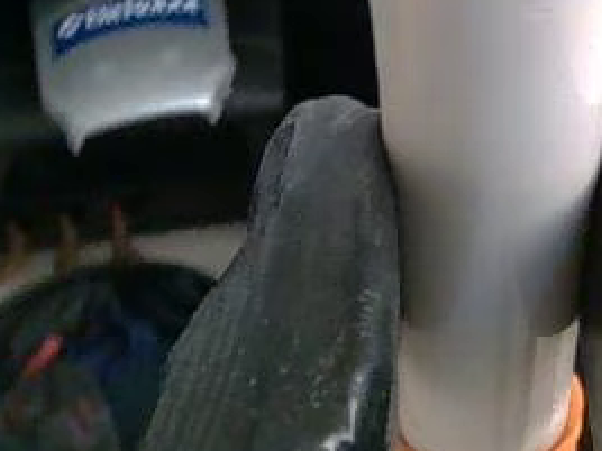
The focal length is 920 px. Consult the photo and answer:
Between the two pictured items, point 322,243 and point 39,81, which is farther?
point 39,81

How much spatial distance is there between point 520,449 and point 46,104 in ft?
2.42

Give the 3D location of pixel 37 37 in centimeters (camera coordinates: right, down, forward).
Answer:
(-23.4, -17.0, 83.6)

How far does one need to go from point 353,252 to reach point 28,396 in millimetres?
763

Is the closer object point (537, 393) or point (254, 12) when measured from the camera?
point (537, 393)

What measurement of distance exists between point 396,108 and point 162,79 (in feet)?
2.30

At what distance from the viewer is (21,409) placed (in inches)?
30.72

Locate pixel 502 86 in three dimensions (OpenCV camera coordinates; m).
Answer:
(0.016, -0.011, 0.071)

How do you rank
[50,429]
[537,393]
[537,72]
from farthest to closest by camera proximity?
[50,429], [537,393], [537,72]

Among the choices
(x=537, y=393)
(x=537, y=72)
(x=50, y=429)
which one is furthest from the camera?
(x=50, y=429)

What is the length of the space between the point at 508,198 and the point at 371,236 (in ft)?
0.05

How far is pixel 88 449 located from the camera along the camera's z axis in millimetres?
744

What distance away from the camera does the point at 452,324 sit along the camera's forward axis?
0.295 feet

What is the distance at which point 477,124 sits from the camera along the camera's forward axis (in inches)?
2.92

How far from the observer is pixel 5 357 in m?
0.83

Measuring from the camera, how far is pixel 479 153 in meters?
0.08

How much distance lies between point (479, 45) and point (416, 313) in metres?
0.03

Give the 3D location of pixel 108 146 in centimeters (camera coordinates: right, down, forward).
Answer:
(-15.6, -6.7, 77.4)

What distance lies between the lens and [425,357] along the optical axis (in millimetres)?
95

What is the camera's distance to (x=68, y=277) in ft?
2.94

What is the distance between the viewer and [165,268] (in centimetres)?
89.9

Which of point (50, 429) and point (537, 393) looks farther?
point (50, 429)

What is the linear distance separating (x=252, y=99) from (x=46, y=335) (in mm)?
268
